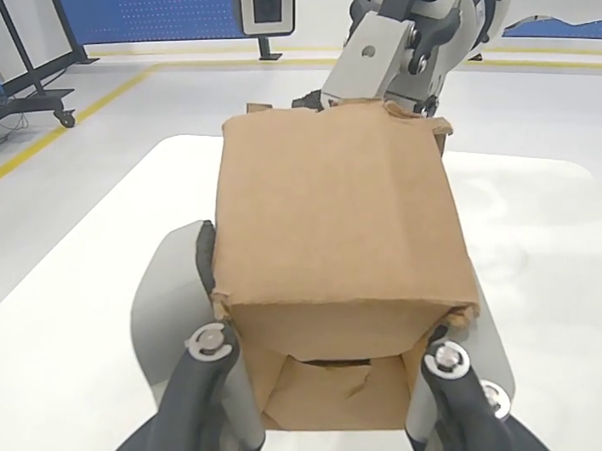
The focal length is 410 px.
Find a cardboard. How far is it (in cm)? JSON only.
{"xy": [342, 258], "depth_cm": 10.4}
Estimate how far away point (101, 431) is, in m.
0.270
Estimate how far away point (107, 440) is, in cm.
26.5
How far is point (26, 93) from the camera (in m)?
2.574
